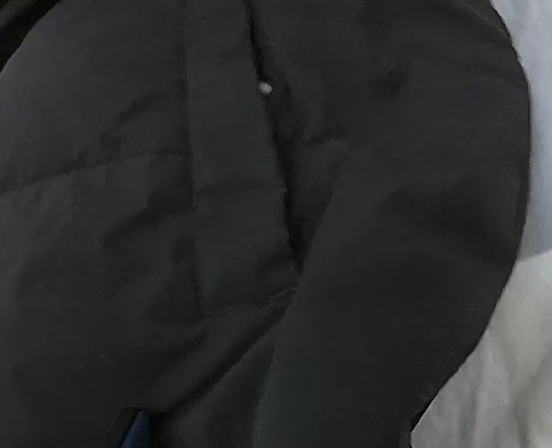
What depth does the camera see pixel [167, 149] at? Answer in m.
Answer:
about 0.141 meters
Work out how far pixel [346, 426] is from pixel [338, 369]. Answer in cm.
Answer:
about 1.3 centimeters
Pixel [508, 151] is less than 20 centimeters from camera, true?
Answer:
yes
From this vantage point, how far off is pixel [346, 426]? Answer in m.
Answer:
about 0.082 meters
